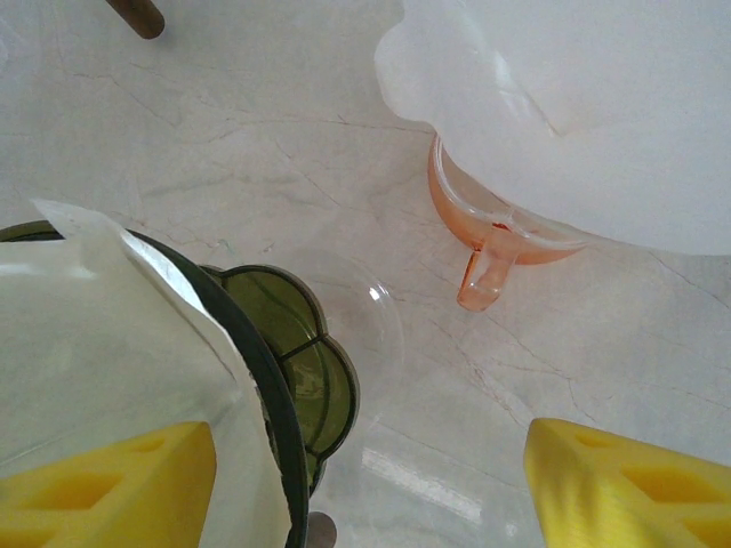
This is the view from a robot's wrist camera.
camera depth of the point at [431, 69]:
8.9cm
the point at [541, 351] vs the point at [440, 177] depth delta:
8.2cm
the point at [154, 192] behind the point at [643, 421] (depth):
5.1cm
